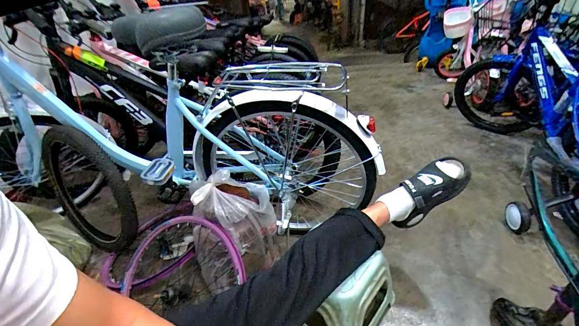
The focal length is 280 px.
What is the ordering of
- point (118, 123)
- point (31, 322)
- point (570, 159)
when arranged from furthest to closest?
point (118, 123)
point (570, 159)
point (31, 322)

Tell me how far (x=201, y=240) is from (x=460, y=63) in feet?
8.296

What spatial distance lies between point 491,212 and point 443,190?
556mm

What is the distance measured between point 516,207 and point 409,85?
1683 millimetres

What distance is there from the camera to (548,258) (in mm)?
928

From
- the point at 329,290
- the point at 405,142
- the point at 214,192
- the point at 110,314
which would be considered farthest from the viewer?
the point at 405,142

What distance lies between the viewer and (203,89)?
4.276 feet

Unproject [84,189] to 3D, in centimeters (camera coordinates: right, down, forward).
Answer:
(-97.8, 12.4, 135.5)

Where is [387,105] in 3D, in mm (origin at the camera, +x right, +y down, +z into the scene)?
(755, -445, 2200)

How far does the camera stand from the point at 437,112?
195.3cm

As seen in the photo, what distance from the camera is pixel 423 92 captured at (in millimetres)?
2270

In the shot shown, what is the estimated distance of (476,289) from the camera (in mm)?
878

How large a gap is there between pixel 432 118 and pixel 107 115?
6.181 feet

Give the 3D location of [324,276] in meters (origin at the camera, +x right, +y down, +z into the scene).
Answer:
(0.082, 0.264, 0.660)

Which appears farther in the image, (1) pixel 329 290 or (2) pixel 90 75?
(2) pixel 90 75

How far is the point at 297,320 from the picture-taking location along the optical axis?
566 millimetres

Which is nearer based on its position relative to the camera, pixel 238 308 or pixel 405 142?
pixel 238 308

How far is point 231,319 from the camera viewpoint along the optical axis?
53.6 cm

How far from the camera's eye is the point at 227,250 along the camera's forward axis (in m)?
0.762

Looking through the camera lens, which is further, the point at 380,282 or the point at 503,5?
the point at 503,5

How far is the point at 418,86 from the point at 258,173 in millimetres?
2098

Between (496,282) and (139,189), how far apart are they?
5.032 ft

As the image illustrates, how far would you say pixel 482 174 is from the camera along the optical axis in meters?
1.322
